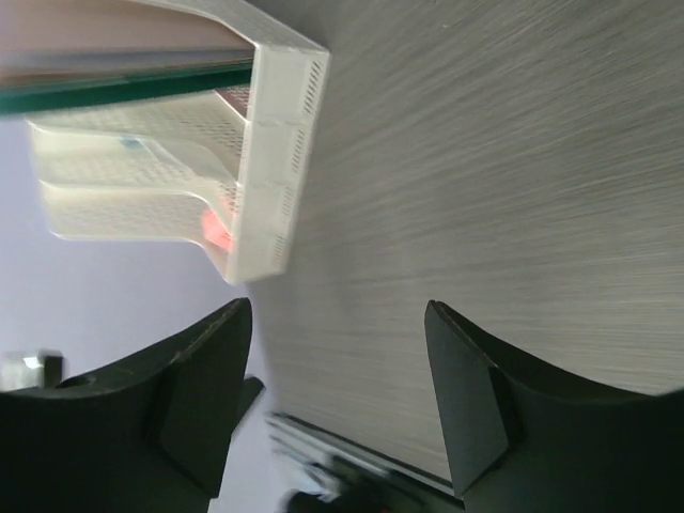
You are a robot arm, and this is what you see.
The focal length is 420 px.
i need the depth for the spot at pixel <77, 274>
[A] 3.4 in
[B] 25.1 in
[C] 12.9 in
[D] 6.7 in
B
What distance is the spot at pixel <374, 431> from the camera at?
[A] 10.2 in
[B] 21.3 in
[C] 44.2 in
B
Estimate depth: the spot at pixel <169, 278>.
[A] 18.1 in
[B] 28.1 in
B
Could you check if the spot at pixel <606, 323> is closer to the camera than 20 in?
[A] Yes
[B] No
A
